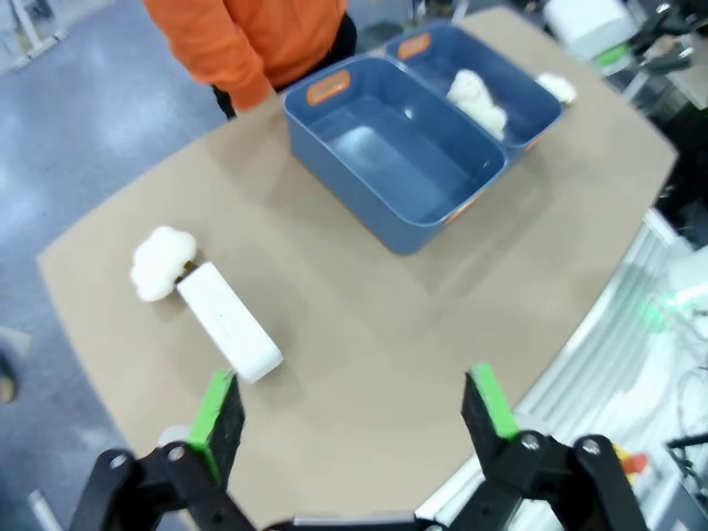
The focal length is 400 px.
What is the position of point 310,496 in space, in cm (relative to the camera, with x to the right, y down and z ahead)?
(-4.9, 25.5, 40.5)

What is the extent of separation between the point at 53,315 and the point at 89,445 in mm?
567

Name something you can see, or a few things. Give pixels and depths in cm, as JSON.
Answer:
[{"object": "cloud plush", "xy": [162, 262], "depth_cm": 44.9}]

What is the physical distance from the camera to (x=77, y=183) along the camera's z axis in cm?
159.2

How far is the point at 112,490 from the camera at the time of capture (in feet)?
0.24

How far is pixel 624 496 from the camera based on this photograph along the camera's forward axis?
68 mm

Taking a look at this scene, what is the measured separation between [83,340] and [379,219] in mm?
423

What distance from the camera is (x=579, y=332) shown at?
2.215 feet

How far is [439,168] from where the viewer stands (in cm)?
59.1

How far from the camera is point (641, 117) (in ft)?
2.47

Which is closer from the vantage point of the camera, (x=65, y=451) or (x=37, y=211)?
(x=65, y=451)

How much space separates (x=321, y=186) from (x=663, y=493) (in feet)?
2.77

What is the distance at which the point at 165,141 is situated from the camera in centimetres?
170.6

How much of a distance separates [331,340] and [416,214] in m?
0.21

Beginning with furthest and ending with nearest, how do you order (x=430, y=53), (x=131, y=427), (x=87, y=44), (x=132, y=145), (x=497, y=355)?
(x=87, y=44) → (x=132, y=145) → (x=430, y=53) → (x=497, y=355) → (x=131, y=427)

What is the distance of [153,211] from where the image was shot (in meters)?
0.52

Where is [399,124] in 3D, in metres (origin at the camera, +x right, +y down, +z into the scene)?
(0.075, -0.238, 0.618)

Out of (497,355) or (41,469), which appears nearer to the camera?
(497,355)
